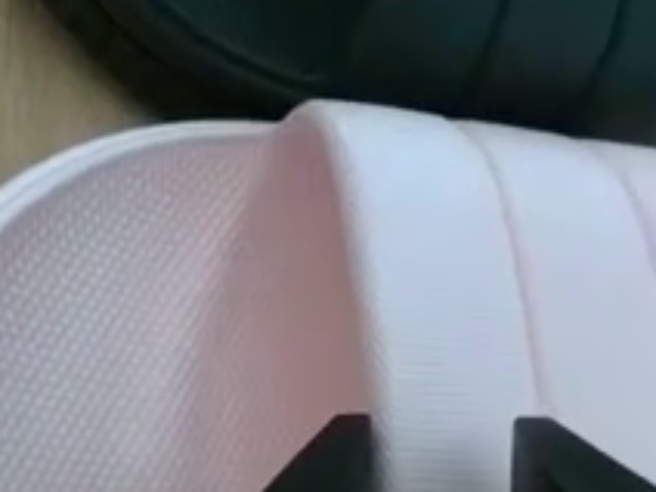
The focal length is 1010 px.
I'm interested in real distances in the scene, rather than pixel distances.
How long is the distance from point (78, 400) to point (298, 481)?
1.67 inches

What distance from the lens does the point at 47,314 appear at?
120 millimetres

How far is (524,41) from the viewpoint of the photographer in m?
0.150

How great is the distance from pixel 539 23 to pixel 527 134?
0.058 feet

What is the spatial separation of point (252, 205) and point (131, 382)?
0.029 m

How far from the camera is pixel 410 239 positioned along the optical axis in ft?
0.401

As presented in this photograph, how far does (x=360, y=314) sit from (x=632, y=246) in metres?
0.047

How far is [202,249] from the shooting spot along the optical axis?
133 millimetres

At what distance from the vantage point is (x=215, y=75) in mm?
148

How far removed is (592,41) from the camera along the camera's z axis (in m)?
0.156

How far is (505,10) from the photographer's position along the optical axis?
147 mm

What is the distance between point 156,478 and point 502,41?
0.262ft

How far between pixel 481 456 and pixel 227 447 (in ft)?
0.108

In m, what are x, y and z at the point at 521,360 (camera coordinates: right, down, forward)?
(0.024, 0.014, 0.122)

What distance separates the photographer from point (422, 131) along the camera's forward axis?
0.441ft

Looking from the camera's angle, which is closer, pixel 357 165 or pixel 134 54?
pixel 357 165

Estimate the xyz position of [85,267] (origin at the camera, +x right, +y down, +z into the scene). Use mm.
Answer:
(-30, 3, 124)

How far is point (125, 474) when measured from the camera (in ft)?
0.394

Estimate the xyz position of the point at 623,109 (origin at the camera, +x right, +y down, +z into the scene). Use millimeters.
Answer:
(49, -22, 165)
